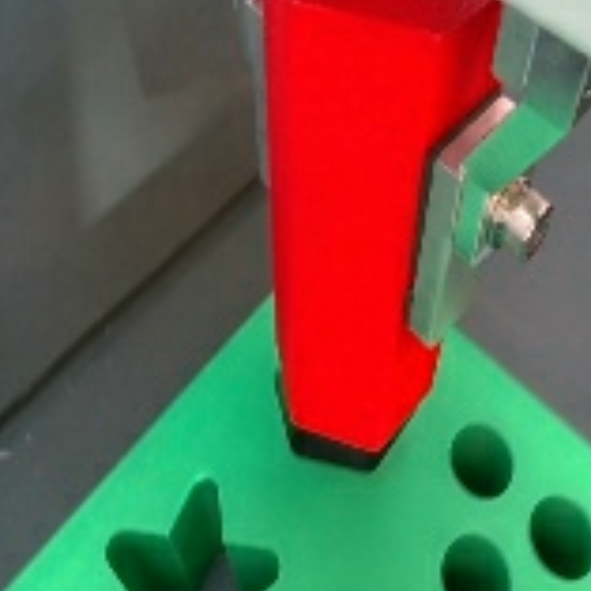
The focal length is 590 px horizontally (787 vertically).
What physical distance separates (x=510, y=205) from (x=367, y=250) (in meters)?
0.030

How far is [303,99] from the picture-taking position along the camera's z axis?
0.110 m

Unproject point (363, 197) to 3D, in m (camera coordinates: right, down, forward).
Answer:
(0.013, -0.014, 0.117)

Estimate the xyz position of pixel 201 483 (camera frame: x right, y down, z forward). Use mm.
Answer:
(-32, 49, 203)

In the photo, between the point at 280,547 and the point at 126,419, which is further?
the point at 126,419

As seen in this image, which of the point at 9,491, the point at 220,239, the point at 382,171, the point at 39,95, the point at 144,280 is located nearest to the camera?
the point at 382,171

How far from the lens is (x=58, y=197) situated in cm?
28.1

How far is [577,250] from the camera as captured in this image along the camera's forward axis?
1.015 feet

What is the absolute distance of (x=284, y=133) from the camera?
0.382ft

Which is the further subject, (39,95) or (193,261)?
(193,261)

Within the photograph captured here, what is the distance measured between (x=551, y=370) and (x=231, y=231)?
0.173 m

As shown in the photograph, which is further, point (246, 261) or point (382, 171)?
point (246, 261)

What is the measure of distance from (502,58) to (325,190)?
0.037 m

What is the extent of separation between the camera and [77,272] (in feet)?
0.935

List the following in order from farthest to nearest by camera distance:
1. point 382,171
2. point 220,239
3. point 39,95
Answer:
point 220,239 → point 39,95 → point 382,171

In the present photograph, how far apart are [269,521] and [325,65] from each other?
0.407ft

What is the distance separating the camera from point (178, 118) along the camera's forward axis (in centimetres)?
31.1

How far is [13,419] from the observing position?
0.274m

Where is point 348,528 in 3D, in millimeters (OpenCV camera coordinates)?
(17, 58, 191)

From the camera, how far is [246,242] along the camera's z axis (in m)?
0.321

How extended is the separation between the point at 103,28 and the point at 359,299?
216mm

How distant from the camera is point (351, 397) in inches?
5.79

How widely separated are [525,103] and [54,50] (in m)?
0.242
